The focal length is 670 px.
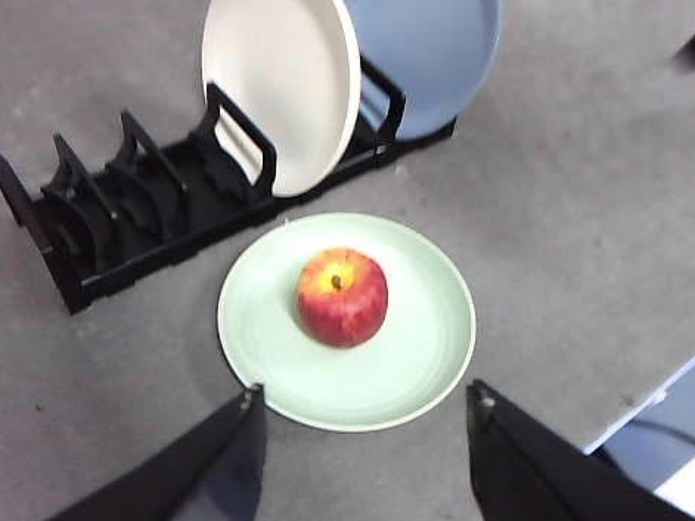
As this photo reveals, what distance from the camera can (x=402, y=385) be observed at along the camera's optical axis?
1.661ft

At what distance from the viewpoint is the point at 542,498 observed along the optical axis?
0.297 ft

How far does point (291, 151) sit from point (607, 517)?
20.84 inches

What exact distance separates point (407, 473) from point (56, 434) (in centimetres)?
24.6

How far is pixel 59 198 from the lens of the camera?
1.831ft

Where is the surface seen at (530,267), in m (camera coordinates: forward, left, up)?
(0.592, -0.163, -0.007)

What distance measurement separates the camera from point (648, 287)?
58.9cm

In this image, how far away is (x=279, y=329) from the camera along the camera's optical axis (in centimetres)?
53.1

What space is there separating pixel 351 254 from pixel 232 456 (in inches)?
15.82

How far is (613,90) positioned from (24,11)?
660 mm

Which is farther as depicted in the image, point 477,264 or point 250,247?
point 477,264

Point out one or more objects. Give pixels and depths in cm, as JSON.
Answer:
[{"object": "plate", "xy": [416, 359], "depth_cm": 52.1}, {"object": "apple", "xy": [340, 295], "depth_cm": 48.1}]

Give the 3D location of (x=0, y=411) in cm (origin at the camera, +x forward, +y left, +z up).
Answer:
(47.9, 24.3, -10.6)

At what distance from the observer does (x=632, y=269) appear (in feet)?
1.97

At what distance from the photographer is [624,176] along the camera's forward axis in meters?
0.67

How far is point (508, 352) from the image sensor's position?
0.54 m

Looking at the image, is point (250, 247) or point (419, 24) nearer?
point (250, 247)

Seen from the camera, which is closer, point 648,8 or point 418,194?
point 418,194
